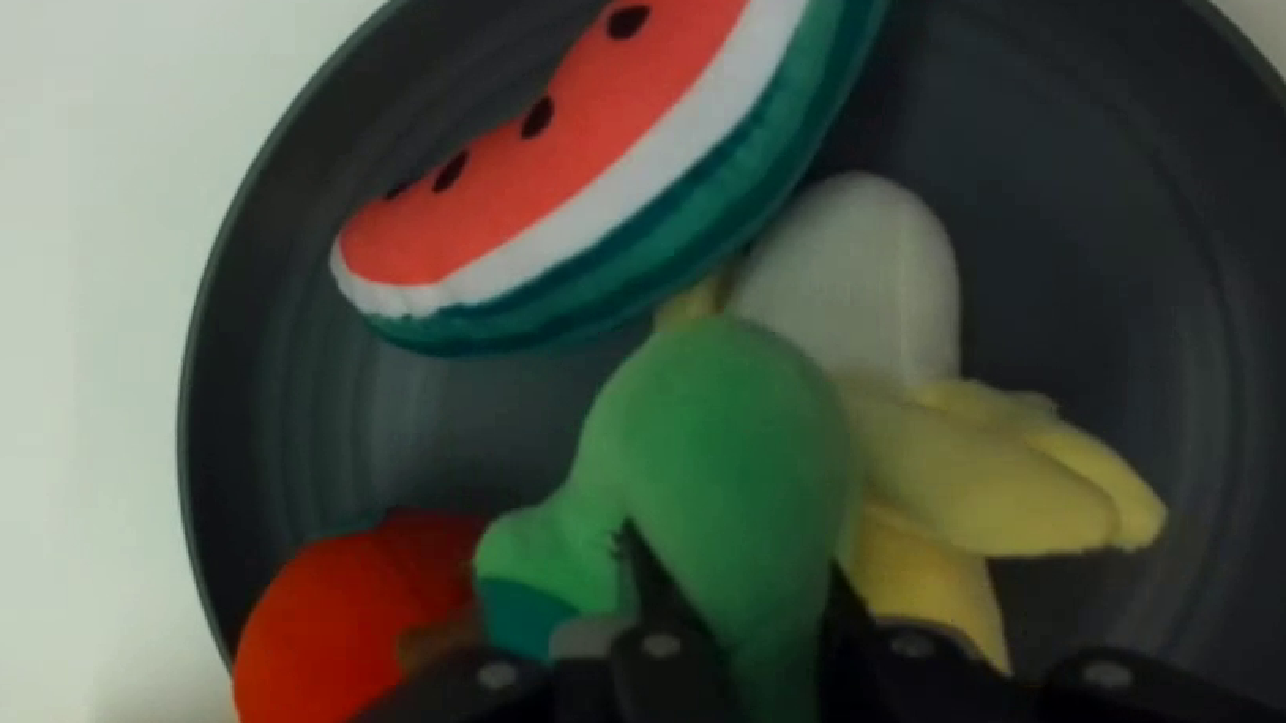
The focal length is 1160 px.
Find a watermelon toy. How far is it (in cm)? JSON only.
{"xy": [584, 210], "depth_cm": 20.6}
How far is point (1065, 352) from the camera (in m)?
0.260
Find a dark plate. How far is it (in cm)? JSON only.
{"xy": [1075, 108], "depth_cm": 24.1}
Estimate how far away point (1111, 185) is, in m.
0.244
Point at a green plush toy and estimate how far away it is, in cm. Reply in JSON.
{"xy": [718, 466], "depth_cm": 15.4}
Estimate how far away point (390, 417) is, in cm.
28.3
